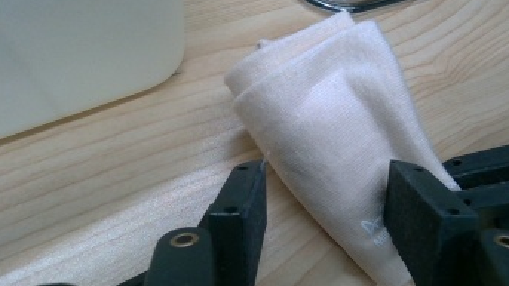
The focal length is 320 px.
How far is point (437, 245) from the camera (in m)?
0.07
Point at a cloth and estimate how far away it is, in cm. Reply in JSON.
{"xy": [324, 107], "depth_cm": 10.7}
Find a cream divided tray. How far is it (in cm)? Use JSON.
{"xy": [83, 45], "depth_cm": 9.7}
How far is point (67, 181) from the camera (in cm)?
10.9
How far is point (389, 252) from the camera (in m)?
0.10
